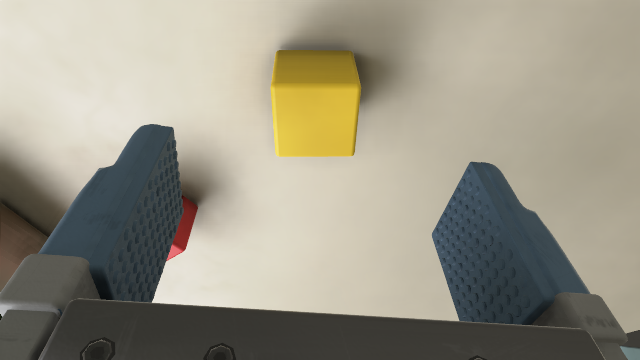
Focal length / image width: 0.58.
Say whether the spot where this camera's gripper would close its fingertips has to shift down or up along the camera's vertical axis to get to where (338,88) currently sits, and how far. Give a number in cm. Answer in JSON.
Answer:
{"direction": "up", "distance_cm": 3.8}

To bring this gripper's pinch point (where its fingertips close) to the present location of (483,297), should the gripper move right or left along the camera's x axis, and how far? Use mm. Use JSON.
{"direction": "right", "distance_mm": 48}

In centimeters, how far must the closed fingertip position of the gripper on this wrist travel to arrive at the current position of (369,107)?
7.4

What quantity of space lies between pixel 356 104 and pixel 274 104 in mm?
32

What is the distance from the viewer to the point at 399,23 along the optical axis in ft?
0.532

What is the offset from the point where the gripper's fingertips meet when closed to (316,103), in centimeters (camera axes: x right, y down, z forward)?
(-0.1, -3.3, 1.6)

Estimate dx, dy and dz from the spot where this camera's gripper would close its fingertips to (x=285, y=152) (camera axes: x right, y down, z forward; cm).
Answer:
(-1.5, -1.5, 3.1)

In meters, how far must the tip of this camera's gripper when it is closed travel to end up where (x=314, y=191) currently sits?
0.095

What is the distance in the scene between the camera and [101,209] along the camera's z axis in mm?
84

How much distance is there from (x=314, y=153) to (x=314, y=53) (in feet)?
0.144

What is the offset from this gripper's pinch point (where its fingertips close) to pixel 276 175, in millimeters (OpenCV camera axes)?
(-25, -5, 85)

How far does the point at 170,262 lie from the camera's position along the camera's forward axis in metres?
0.267

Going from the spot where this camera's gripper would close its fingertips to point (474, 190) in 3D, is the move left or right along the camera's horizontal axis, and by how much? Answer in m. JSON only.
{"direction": "right", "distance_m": 0.049}

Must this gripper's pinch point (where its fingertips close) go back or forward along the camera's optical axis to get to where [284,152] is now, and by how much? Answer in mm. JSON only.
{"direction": "forward", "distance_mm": 31}

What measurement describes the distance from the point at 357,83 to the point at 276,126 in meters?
0.037

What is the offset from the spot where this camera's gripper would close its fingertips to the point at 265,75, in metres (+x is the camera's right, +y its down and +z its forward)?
(-0.026, -0.052, 0.045)

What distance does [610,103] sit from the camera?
7.54 inches

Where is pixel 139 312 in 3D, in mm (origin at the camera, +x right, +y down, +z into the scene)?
(-30, 22, 61)

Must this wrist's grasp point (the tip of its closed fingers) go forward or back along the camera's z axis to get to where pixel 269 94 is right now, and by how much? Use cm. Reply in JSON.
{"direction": "forward", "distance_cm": 5.1}

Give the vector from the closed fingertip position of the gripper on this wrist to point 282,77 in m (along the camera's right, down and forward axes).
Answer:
(-0.015, -0.043, 0.015)
